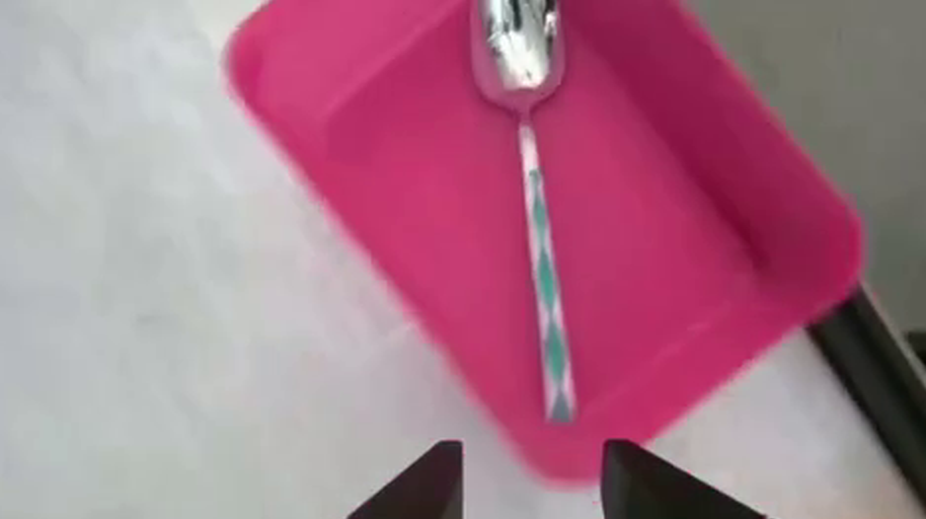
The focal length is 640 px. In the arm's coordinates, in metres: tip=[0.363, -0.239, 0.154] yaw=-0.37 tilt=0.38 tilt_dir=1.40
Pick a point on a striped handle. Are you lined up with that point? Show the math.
Striped handle: pixel (555, 352)
Going straight down, the gripper lands at: (524, 405)
Gap right in the picture ≈ 0.012 m
Gap up in the picture ≈ 0.021 m
Picture right, in the arm's axes = (cos(yaw), sin(yaw)) = (cos(-0.37), sin(-0.37)) = (0.932, -0.362)
Picture up, in the arm's axes = (-sin(yaw), cos(yaw)) = (0.362, 0.932)
Move = gap right · picture right + gap up · picture up = 0.012 · (0.932, -0.362) + 0.021 · (0.362, 0.932) = (0.019, 0.015) m
New position = tip + move = (0.363, -0.239) + (0.019, 0.015) = (0.382, -0.224) m
Distance to move = √(0.019² + 0.015²) = 0.024 m
Lined up (within 0.02 m)? 0.024 ≥ 0.02, so no
